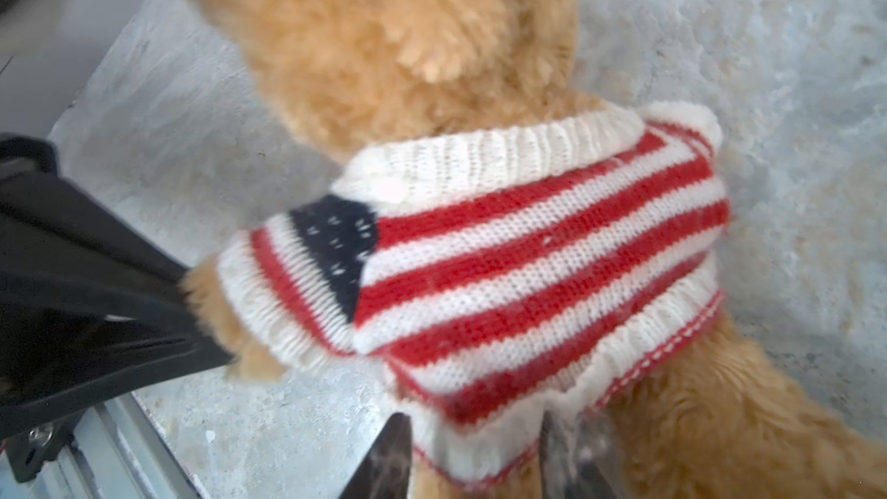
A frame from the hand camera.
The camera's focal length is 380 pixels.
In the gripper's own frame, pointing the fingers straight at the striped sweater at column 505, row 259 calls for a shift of 11 mm right and 31 mm up.
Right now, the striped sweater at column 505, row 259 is 42 mm from the gripper tips.
